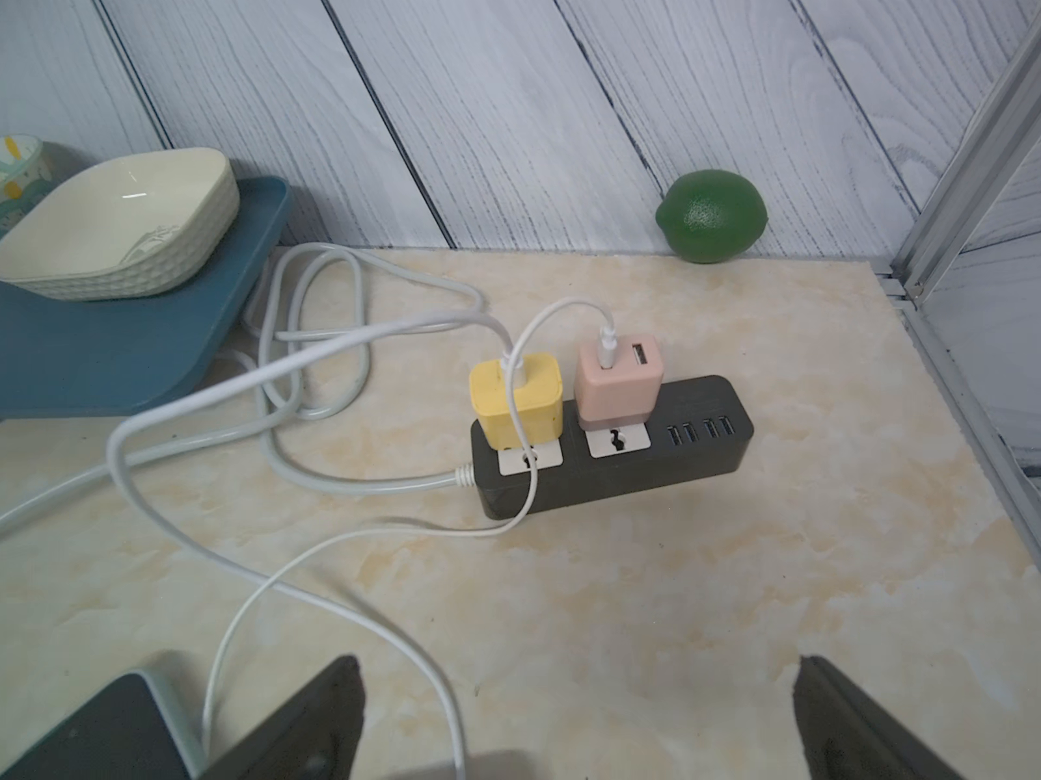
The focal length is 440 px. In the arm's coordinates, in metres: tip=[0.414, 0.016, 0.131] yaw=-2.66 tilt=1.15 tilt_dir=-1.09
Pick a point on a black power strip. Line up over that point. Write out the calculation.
Black power strip: at (700, 426)
Going straight down, the gripper lands at: (584, 725)
Error right in the image ≈ 0.064 m
Error up in the image ≈ 0.126 m
Image right, in the arm's axes = (cos(yaw), sin(yaw)) = (cos(-2.66), sin(-2.66)) = (-0.886, -0.463)
Image up, in the arm's axes = (-sin(yaw), cos(yaw)) = (0.463, -0.886)
Move = error right × image right + error up × image up = 0.064 × (-0.886, -0.463) + 0.126 × (0.463, -0.886) = (0.002, -0.141) m
Goal = tip + move = (0.414, 0.016) + (0.002, -0.141) = (0.416, -0.125) m
Distance to move = √(0.002² + (-0.141)²) = 0.141 m
Lined up before moving (within 0.02 m)? 0.141 ≥ 0.02, so no
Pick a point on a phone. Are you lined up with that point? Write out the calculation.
Phone: at (127, 735)
Going straight down, the gripper lands at: (584, 725)
Error right in the image ≈ -0.190 m
Error up in the image ≈ -0.006 m
Image right, in the arm's axes = (cos(yaw), sin(yaw)) = (cos(-2.66), sin(-2.66)) = (-0.886, -0.463)
Image up, in the arm's axes = (-sin(yaw), cos(yaw)) = (0.463, -0.886)
Move = error right × image right + error up × image up = -0.190 × (-0.886, -0.463) + (-0.006) × (0.463, -0.886) = (0.166, 0.093) m
Goal = tip + move = (0.414, 0.016) + (0.166, 0.093) = (0.580, 0.109) m
Distance to move = √(0.166² + 0.093²) = 0.190 m
Lined up (within 0.02 m)? 0.190 ≥ 0.02, so no
